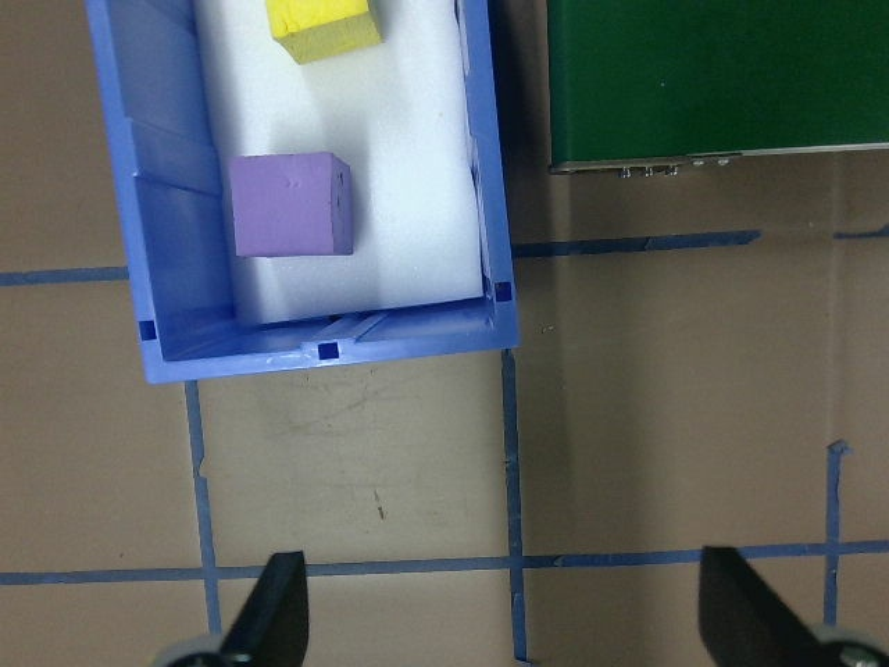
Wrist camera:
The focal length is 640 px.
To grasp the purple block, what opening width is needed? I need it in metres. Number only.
0.072
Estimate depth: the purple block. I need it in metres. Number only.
0.379
